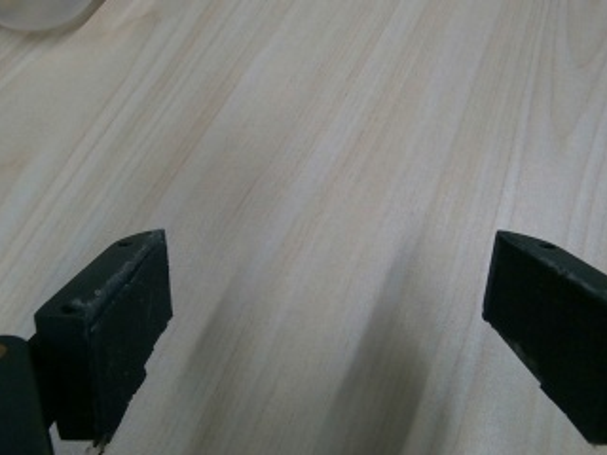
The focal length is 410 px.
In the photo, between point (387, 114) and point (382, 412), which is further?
point (387, 114)

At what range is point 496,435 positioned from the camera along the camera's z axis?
0.113 metres

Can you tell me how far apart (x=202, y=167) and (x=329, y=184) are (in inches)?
1.72

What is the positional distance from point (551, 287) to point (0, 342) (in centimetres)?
9.4

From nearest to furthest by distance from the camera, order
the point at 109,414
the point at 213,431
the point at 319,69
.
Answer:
the point at 109,414 < the point at 213,431 < the point at 319,69

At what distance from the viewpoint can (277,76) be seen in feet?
0.515

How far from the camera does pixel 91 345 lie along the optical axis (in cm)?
6.0

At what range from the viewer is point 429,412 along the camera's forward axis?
0.114m

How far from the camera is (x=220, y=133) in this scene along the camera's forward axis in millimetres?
145

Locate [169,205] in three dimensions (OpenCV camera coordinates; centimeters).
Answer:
(-4.4, -0.7, 13.3)

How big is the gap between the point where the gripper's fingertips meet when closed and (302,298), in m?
0.020

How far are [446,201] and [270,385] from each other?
0.083m

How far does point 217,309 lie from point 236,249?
0.065ft

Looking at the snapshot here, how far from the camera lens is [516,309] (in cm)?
8.7

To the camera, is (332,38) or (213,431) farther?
(332,38)

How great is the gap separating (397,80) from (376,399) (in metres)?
0.116

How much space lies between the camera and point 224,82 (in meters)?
0.154

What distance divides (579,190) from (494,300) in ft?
0.262

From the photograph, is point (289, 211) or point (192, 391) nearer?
point (192, 391)

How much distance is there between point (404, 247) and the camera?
0.436ft

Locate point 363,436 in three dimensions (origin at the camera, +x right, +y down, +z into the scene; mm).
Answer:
(16, 56, 110)

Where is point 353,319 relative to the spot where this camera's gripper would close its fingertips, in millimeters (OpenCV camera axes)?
(8, 21, 10)

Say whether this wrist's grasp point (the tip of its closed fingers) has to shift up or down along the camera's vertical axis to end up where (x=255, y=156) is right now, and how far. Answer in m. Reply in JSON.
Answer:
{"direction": "up", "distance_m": 0.031}

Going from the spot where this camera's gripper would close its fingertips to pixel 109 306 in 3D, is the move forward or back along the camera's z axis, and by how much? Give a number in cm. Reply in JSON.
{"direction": "back", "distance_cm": 4.8}

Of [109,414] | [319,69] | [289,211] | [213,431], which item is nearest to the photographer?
[109,414]

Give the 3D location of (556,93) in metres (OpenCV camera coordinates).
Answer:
(0.099, -0.053, 0.163)

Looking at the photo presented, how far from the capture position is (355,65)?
162 millimetres
